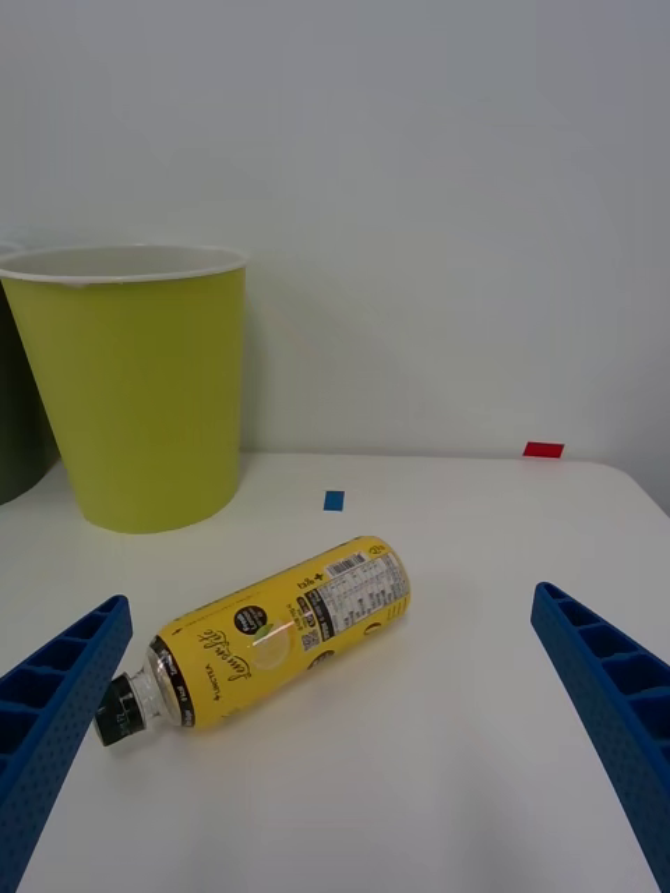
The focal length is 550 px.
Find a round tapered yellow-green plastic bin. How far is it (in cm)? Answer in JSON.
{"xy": [140, 380], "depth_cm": 42.5}
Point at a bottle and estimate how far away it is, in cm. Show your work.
Location: (215, 662)
Opposite edges: (225, 598), (271, 692)
Size in pixels = sqrt((271 - 225)^2 + (692 - 598)^2) = 105 px
Real size: about 6.1 cm
Distance = focal length * real size / size in pixels = 550 * 6.1 / 105 = 32.0 cm
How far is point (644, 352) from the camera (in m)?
0.590
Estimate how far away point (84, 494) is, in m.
0.495
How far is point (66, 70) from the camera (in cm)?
48.4
